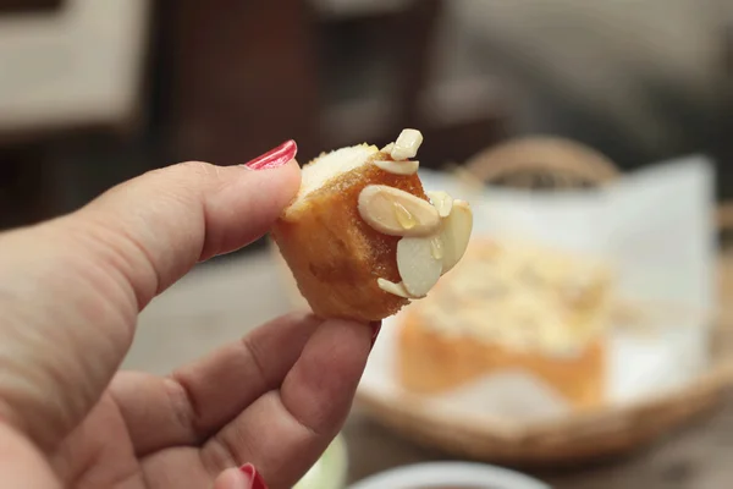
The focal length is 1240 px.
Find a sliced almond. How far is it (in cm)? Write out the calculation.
Pixel: (397, 212)
Opposite edges: (359, 199), (439, 225)
Size in pixels = √((439 − 359)² + (225 − 199)²) = 84 px
Real size ≈ 2.0 cm
Depth = focal length × real size / size in pixels = 1240 × 2.0 / 84 = 29.5 cm
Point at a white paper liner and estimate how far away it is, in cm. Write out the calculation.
Pixel: (640, 261)
Opposite edges: (389, 400), (711, 216)
Size in pixels = √((711 − 389)² + (400 − 216)²) = 371 px
Real size ≈ 17.9 cm
Depth = focal length × real size / size in pixels = 1240 × 17.9 / 371 = 59.8 cm
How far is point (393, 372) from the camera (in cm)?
53.9
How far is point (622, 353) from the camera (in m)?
0.563
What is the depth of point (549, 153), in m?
0.648
